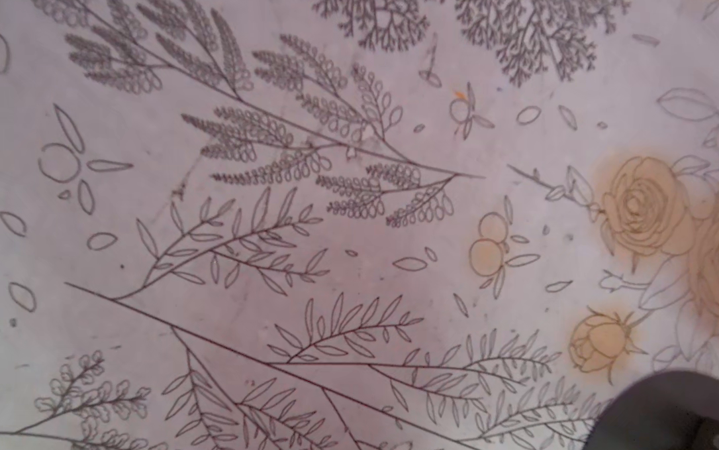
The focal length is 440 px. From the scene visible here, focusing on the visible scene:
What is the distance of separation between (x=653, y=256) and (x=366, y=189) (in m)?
0.09

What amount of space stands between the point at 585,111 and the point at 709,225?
2.14 inches

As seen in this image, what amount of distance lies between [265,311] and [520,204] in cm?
7.5

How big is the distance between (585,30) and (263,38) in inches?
3.48

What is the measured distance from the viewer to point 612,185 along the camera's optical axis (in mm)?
135

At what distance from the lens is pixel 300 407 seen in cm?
11.1

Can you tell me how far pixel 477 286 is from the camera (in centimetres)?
12.4

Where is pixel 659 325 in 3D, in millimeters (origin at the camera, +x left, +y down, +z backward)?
(-93, 30, -136)

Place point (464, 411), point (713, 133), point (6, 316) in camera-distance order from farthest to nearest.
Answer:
point (713, 133)
point (464, 411)
point (6, 316)

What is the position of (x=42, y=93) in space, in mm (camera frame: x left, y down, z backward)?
(70, -26, -105)

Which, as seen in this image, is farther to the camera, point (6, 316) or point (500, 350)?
point (500, 350)

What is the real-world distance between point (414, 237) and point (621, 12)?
0.277 ft

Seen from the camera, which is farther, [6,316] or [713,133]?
[713,133]

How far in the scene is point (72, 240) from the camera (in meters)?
0.10

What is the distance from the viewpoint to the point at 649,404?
0.435 ft

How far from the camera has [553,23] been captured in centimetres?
13.3

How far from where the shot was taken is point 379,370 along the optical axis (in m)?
0.12

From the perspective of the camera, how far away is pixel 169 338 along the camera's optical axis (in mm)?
106

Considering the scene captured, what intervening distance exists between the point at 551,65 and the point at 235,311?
0.346ft

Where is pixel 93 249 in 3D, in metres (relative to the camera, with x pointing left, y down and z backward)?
(0.062, 0.006, -0.104)

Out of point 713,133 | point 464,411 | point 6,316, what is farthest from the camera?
point 713,133

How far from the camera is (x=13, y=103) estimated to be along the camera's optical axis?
0.10 metres
